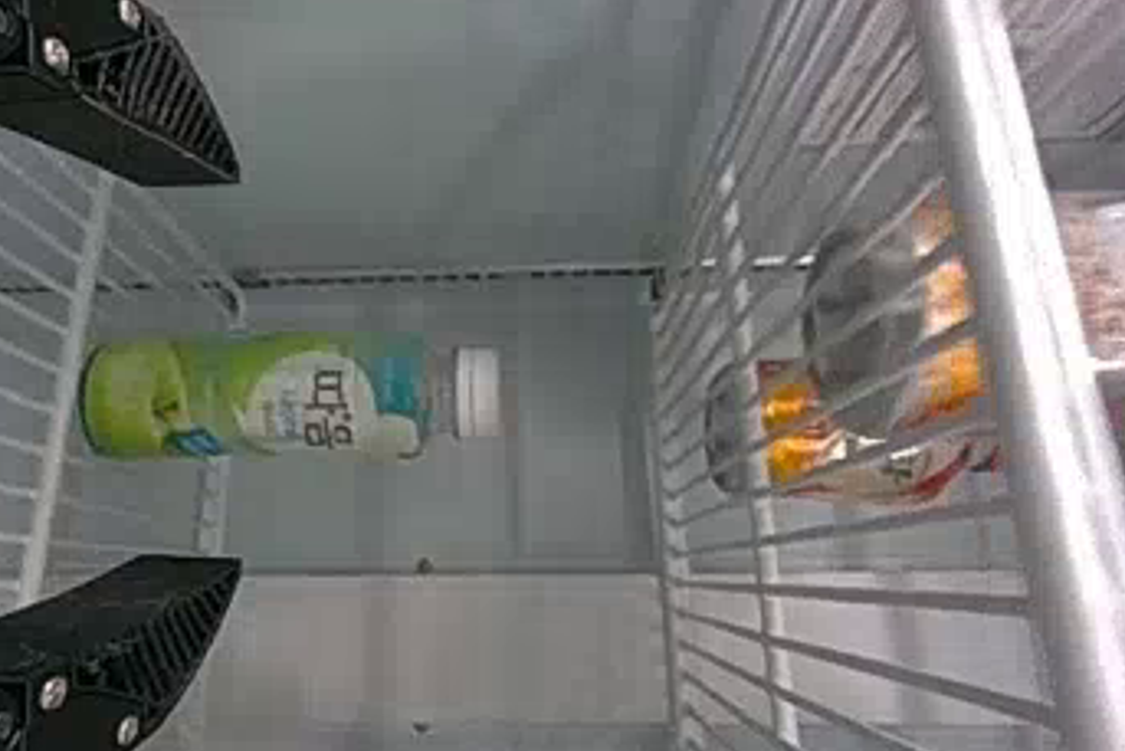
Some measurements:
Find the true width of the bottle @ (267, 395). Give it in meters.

My estimate is 0.051 m.

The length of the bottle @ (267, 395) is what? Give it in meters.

Estimated 0.173 m.

